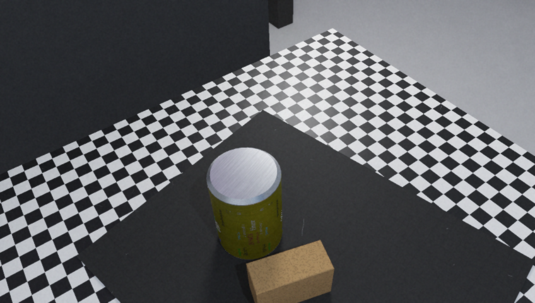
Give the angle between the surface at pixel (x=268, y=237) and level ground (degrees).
90
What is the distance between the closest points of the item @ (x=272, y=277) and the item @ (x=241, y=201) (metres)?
0.026
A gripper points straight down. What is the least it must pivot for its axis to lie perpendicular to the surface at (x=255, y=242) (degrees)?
90
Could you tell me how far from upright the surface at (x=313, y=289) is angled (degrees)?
0
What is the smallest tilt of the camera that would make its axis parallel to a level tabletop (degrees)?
47
